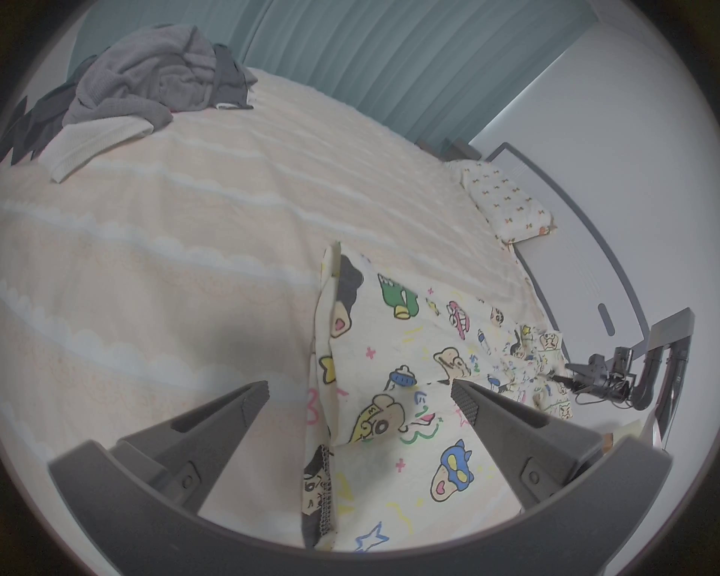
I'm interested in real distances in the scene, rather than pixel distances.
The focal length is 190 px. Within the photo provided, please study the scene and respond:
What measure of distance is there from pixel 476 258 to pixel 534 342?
0.223m

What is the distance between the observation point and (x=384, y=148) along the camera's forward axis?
50.4 centimetres

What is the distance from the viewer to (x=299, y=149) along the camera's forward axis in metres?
0.248

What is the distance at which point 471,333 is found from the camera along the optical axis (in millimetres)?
222

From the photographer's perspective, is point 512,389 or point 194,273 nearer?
point 194,273

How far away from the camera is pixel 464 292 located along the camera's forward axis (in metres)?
0.257

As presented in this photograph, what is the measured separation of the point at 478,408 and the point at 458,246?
0.362 m

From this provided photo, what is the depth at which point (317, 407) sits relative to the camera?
0.327 ft

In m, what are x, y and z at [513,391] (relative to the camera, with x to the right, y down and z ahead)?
(0.199, 0.133, 0.190)

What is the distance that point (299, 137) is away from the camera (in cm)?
27.4

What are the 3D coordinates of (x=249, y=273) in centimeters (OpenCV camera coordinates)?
(-7.5, -1.0, 12.2)

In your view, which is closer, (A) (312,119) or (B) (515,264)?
(A) (312,119)

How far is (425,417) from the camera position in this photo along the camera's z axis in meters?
0.120

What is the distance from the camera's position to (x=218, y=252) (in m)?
0.116

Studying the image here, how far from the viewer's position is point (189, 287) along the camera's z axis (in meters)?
0.095

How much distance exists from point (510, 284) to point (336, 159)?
557mm

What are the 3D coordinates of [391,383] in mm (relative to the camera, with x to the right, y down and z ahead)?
(20, 60, 114)

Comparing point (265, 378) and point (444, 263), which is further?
point (444, 263)

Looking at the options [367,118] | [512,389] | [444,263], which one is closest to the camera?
[512,389]

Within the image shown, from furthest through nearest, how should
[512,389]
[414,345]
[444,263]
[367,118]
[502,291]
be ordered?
[367,118] > [502,291] > [444,263] > [512,389] > [414,345]

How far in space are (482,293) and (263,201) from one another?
35.7cm

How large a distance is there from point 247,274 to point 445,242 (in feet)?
1.064

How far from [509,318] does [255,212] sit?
437 mm
